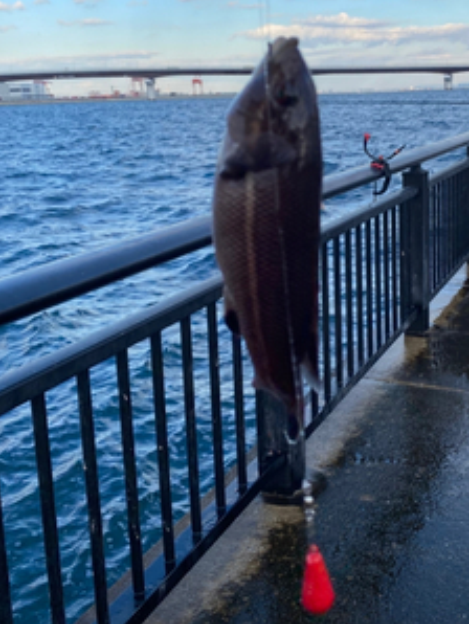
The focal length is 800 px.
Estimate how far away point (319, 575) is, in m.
1.698
